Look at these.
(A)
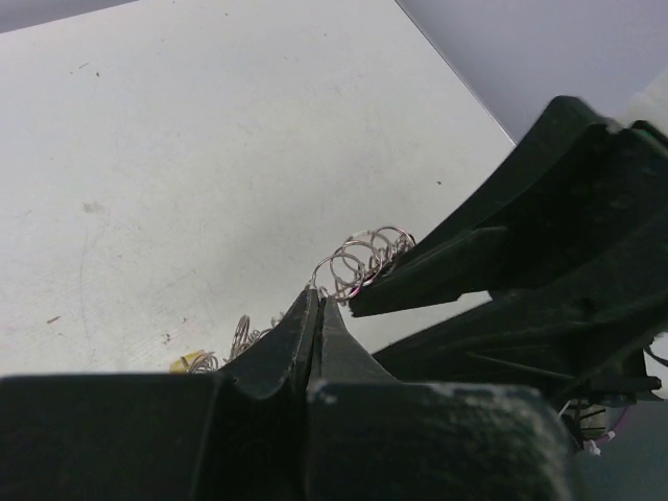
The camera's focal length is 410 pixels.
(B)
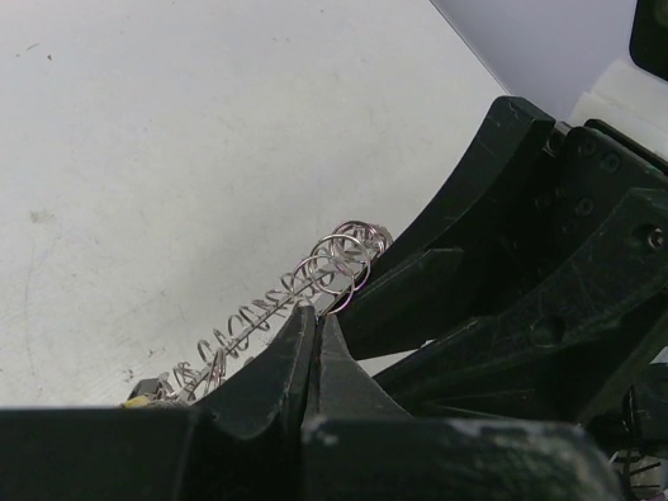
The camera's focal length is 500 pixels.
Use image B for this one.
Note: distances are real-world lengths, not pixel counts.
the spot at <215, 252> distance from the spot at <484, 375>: 39.8 cm.
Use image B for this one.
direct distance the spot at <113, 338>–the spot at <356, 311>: 35.2 cm.
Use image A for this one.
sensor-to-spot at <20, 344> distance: 40.0 cm.
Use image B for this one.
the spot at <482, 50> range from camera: 80.2 cm.
